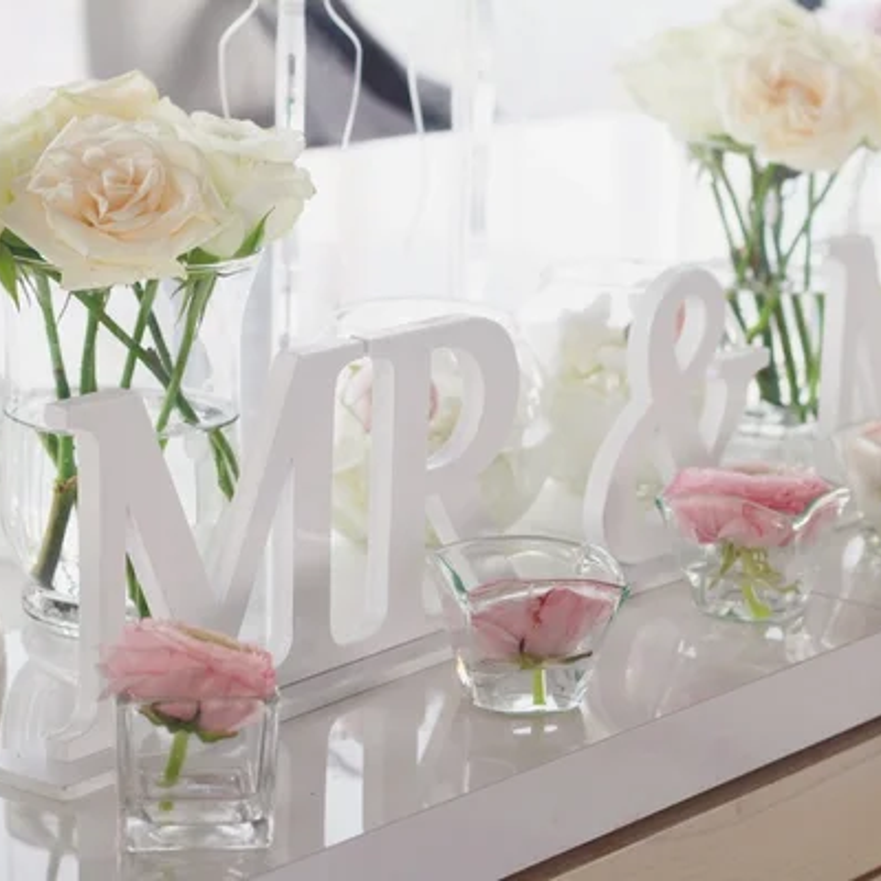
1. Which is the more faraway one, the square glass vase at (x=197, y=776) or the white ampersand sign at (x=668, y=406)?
The white ampersand sign is deeper.
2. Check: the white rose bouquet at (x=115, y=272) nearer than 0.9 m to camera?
no
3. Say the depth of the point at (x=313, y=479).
Maybe 1.43 m.
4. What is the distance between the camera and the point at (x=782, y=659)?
I'd estimate 1.51 m.
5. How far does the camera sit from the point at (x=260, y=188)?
Its depth is about 1.35 m.
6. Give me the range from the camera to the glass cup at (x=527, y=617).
Estimated at 1.41 m.
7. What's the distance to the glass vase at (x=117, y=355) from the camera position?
Looks like 1.41 m.
